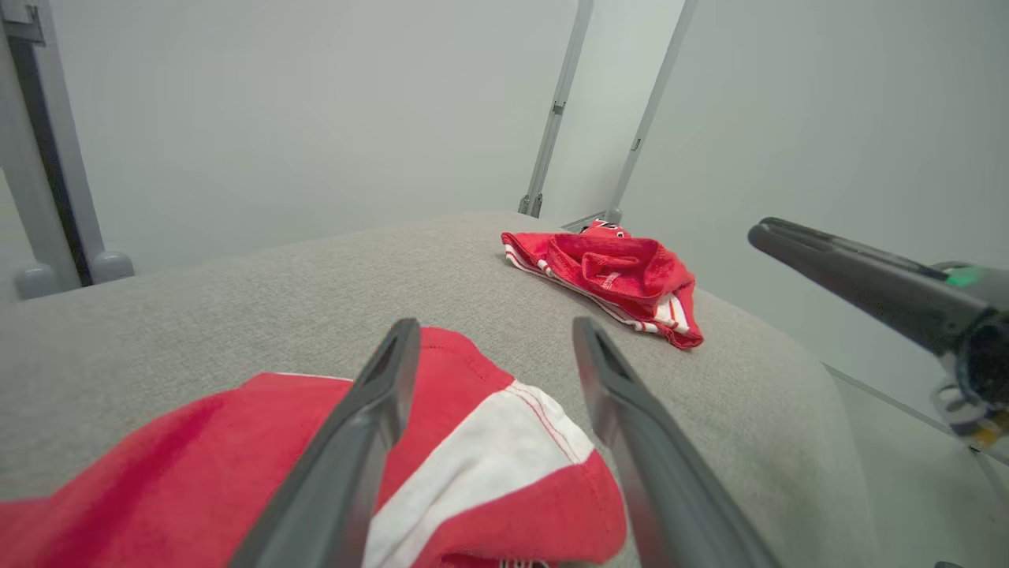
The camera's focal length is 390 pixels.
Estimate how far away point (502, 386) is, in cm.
16.3
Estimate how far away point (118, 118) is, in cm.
42.9
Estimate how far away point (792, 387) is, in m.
0.33
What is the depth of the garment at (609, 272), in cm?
35.3
